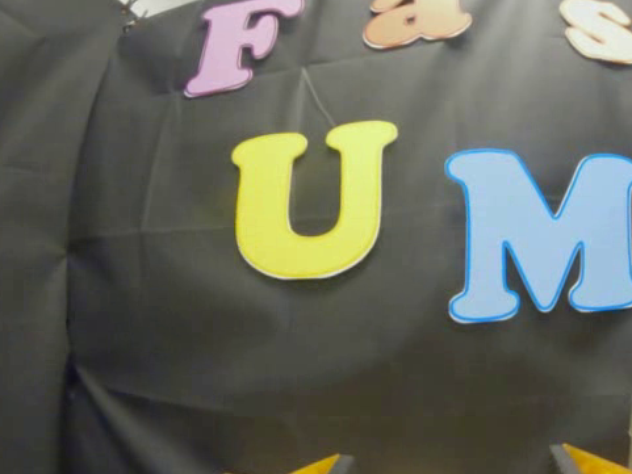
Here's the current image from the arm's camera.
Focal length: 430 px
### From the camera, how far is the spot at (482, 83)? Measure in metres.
0.676 metres

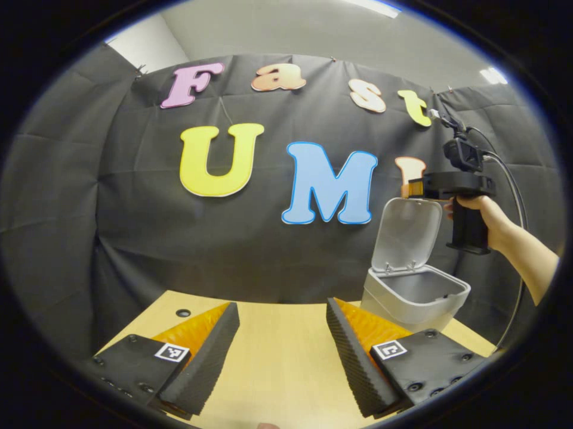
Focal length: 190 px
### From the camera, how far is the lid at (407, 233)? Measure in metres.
0.408 metres

